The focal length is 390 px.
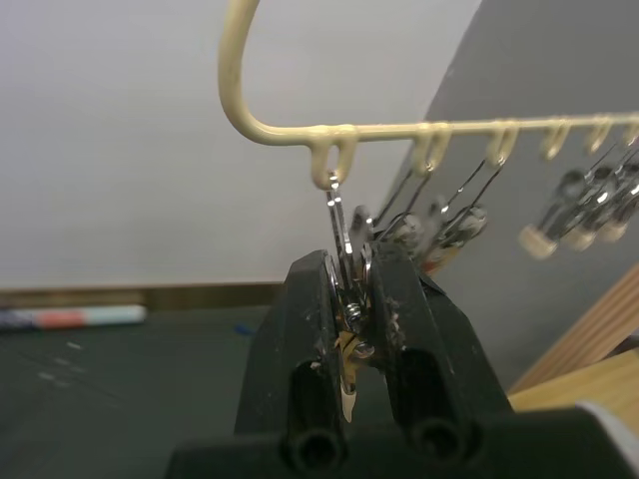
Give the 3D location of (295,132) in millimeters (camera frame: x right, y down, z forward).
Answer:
(-7, -28, 105)

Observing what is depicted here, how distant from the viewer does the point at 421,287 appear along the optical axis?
7.7 cm

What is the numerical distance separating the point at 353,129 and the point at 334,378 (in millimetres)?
77

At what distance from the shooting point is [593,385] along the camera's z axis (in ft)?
1.463

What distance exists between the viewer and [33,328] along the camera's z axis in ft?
3.029

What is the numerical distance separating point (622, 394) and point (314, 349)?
1.781 ft

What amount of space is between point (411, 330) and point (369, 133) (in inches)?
2.91

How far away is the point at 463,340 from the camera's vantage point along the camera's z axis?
0.221 ft

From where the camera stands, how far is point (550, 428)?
0.152 ft

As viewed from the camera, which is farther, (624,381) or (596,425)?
(624,381)

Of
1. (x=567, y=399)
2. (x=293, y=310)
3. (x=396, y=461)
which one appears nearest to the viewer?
(x=396, y=461)

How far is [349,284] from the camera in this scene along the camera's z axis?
0.310 ft

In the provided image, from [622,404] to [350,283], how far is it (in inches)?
19.87

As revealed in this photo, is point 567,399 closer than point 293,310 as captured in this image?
No

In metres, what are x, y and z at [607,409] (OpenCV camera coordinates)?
(0.308, 0.187, 0.418)

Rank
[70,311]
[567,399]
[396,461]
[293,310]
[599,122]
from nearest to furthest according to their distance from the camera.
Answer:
[396,461]
[293,310]
[599,122]
[567,399]
[70,311]

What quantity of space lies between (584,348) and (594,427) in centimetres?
52.6

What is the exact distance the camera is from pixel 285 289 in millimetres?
82

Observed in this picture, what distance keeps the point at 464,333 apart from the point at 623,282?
0.501 m

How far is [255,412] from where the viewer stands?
0.061 m

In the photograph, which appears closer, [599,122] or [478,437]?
[478,437]

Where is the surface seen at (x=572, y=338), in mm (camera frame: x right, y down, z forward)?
(316, 129, 489)

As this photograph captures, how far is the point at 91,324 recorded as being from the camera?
984 millimetres
